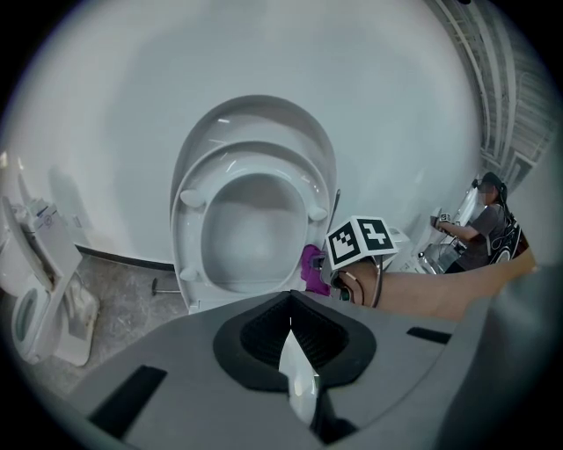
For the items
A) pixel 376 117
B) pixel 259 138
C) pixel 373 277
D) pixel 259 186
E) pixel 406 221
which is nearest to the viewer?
pixel 373 277

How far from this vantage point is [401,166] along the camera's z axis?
0.680 m

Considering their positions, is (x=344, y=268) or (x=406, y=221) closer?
(x=344, y=268)

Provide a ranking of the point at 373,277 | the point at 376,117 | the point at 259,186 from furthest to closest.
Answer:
the point at 376,117, the point at 259,186, the point at 373,277

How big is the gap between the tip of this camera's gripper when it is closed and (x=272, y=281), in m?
0.388

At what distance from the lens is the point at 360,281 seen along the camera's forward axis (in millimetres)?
172

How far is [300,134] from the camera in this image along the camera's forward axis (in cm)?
25.3

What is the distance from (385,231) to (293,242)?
0.856 feet

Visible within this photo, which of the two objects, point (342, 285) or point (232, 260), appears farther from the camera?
point (232, 260)

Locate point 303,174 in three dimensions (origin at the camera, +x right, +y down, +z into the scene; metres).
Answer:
(0.035, -0.103, 0.258)

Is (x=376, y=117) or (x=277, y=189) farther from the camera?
(x=376, y=117)

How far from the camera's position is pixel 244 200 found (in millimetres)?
296

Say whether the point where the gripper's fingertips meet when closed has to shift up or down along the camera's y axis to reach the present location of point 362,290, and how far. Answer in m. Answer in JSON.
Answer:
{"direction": "down", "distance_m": 0.042}

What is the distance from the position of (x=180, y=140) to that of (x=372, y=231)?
67.5 cm

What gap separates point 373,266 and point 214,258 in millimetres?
378

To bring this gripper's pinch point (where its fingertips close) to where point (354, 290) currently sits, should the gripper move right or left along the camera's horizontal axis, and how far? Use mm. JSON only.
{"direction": "right", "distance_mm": 96}

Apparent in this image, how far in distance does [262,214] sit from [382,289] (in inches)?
11.21

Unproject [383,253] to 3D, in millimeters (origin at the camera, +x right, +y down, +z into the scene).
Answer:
(127, 37, 151)

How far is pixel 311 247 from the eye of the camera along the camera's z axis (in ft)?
1.107

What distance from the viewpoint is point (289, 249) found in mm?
408

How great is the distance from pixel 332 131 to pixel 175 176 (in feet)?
1.984

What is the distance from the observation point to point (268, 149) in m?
0.213

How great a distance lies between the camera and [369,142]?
556 millimetres

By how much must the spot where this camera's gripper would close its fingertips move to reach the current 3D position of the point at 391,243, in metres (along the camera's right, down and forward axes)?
(0.142, -0.027, 0.051)

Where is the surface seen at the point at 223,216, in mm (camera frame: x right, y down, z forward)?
(-150, -21, 298)

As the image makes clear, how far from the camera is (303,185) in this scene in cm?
26.6

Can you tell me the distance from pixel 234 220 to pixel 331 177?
256mm
